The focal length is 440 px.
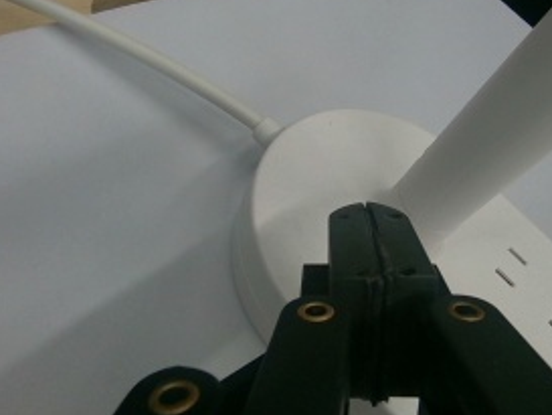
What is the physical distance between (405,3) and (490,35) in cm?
6.7

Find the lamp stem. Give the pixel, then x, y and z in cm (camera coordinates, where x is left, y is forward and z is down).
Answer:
[524,102], at (-5.2, 8.6, -2.2)

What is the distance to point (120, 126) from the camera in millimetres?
167

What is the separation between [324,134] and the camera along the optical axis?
0.15m

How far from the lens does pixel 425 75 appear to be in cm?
24.3

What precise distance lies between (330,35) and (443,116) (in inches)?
2.95

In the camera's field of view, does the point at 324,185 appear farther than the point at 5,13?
No

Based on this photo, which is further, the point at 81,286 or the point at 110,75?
the point at 110,75

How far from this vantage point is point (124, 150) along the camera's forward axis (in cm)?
16.2

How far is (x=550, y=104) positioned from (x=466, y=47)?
8.47 inches

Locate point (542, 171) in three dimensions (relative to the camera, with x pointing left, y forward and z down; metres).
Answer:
(-0.148, 0.229, -0.020)

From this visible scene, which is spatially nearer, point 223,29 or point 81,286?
point 81,286

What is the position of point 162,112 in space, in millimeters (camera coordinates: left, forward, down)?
(43, 175, -37)

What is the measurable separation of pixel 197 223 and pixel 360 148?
0.06 meters

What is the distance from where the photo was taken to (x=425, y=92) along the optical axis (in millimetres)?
235

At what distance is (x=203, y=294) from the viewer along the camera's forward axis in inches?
5.60

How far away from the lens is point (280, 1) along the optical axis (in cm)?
23.9

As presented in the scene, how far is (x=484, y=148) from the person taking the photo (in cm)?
9.8
